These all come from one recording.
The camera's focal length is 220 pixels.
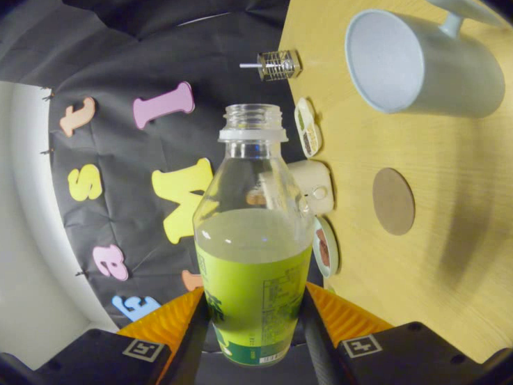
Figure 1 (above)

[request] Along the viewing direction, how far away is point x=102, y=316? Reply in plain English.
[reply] The depth of point x=102, y=316 is 95 cm.
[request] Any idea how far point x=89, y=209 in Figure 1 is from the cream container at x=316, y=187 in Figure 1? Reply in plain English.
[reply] Between point x=89, y=209 in Figure 1 and the cream container at x=316, y=187 in Figure 1, the distance is 99 cm.
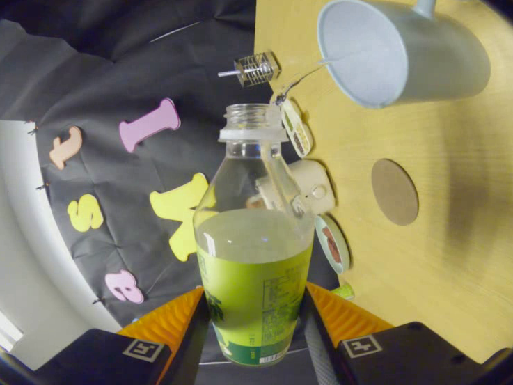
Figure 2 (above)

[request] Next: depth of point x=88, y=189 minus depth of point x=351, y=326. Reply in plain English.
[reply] Point x=88, y=189 sits deeper in the scene than point x=351, y=326, by 75 cm.
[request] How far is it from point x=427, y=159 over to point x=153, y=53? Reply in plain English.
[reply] The estimated distance from point x=153, y=53 to point x=427, y=159 is 106 cm.
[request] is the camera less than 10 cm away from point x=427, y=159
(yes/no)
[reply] No
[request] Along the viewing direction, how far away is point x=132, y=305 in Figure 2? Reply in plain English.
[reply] Point x=132, y=305 in Figure 2 appears at a camera distance of 91 cm.
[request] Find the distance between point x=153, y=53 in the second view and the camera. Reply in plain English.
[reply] Point x=153, y=53 in the second view appears at a camera distance of 71 cm.
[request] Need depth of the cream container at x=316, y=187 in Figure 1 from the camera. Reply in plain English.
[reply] The camera sees the cream container at x=316, y=187 in Figure 1 at a depth of 45 cm.
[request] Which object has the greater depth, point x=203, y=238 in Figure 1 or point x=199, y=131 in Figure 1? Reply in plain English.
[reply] Depth comparison of point x=203, y=238 in Figure 1 and point x=199, y=131 in Figure 1: the farther is point x=199, y=131 in Figure 1.
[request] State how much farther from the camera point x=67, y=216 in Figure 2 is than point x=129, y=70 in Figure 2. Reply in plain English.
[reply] Subtracting the depth of point x=129, y=70 in Figure 2 from that of point x=67, y=216 in Figure 2 gives 12 cm.
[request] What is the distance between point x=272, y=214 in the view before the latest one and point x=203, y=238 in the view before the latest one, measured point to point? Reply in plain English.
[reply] The straight-line distance between point x=272, y=214 in the view before the latest one and point x=203, y=238 in the view before the latest one is 3 cm.
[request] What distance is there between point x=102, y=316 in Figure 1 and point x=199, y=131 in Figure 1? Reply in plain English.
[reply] distance from point x=102, y=316 in Figure 1 to point x=199, y=131 in Figure 1 is roughly 143 cm
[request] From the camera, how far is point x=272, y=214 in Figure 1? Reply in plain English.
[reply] By my estimate, point x=272, y=214 in Figure 1 is 9 cm from the camera.
